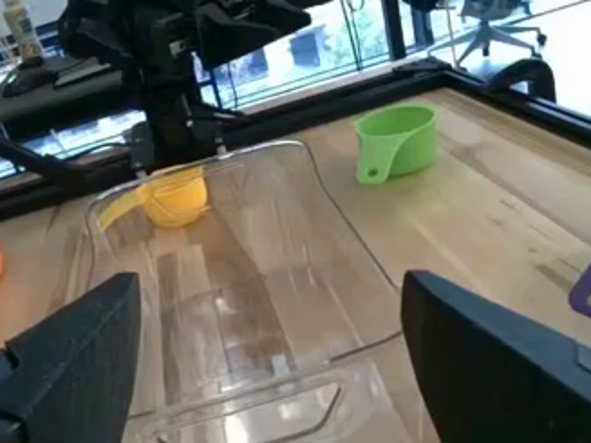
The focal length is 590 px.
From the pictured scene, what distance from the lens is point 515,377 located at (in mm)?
77

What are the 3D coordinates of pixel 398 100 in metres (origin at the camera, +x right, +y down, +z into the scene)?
(0.135, -0.163, 0.800)

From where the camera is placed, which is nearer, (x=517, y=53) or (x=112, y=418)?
(x=112, y=418)

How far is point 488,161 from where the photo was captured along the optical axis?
0.585 meters

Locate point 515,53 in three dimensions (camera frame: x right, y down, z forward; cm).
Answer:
(130.5, -101.1, 364.3)

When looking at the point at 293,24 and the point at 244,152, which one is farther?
the point at 244,152

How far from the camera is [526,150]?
0.586m

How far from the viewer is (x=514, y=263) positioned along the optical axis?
0.438 meters

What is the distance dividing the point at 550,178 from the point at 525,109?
147 mm

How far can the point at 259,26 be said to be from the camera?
52.3 centimetres

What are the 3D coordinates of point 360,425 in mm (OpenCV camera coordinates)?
(35, 113, 336)

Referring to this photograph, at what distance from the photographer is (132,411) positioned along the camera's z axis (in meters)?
0.376

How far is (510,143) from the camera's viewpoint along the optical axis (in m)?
0.606

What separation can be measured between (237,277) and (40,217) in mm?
346

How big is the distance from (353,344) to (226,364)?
85mm

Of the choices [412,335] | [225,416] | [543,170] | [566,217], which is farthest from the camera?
[543,170]

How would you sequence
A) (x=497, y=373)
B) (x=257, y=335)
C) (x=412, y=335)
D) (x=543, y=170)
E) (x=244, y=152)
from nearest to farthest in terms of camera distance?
(x=497, y=373) < (x=412, y=335) < (x=257, y=335) < (x=543, y=170) < (x=244, y=152)

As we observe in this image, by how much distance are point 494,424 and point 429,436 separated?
10.12 inches

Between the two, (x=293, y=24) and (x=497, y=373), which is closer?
(x=497, y=373)

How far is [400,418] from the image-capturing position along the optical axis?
0.335 meters

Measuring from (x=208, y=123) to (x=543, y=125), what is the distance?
1.260ft

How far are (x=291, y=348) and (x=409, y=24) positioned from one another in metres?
3.343

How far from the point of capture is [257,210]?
0.593m
